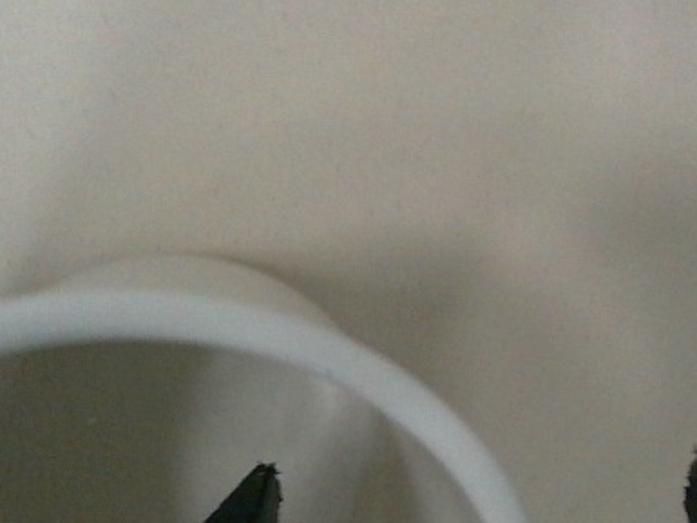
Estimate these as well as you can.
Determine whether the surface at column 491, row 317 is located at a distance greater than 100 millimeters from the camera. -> yes
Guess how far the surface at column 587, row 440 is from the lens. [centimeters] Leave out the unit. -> 16.7
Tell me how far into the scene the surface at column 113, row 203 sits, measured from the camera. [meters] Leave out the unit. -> 0.144
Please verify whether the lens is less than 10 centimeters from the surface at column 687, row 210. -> no
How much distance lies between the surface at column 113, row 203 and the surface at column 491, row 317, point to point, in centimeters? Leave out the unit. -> 8.3
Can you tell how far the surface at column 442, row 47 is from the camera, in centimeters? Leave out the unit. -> 15.3
